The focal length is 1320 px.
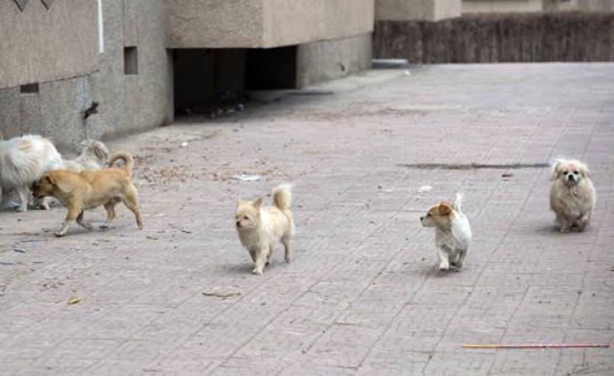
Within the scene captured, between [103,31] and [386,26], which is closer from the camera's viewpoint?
[103,31]

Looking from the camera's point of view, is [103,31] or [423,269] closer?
[423,269]

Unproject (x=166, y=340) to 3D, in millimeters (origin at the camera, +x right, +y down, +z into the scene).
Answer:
(-912, 990, 8617)

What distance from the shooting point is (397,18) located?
120ft

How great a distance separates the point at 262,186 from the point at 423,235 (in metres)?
3.84

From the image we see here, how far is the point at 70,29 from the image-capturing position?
15.6 meters

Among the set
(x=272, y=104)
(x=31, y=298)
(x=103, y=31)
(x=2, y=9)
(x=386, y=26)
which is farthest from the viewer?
(x=386, y=26)

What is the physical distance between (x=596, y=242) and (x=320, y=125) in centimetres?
1131

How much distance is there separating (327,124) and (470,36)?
23.5m

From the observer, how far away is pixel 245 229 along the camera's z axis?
1072cm

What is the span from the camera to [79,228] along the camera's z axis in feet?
43.8

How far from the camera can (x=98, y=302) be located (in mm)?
9828

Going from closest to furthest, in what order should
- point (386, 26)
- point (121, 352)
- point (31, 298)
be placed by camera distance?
point (121, 352)
point (31, 298)
point (386, 26)

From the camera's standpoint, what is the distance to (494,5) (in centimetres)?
5166

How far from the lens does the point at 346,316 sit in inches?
364

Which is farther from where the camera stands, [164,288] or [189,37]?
[189,37]

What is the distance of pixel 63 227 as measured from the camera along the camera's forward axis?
12.7 m

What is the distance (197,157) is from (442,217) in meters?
8.45

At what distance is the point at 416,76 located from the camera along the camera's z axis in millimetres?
35094

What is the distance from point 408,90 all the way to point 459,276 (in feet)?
66.1

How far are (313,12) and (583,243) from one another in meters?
15.5

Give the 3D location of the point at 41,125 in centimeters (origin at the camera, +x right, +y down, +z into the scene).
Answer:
(-362, -85, 1805)

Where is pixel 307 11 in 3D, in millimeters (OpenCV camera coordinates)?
(9, -3499, 26156)
